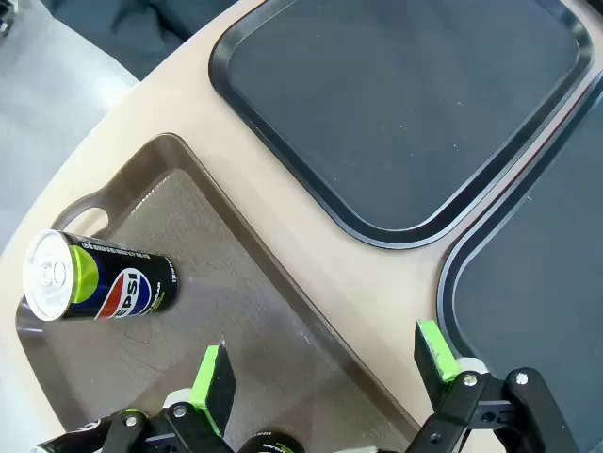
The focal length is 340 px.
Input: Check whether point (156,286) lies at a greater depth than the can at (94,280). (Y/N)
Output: Y
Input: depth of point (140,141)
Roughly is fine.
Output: 29 cm
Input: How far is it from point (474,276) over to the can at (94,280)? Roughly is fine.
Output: 25 cm
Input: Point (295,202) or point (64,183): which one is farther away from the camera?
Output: Point (64,183)
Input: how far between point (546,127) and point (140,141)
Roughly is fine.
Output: 36 cm
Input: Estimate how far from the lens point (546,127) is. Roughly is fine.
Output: 23 cm
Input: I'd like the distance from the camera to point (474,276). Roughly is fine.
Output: 22 cm
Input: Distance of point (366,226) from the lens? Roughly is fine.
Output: 24 cm
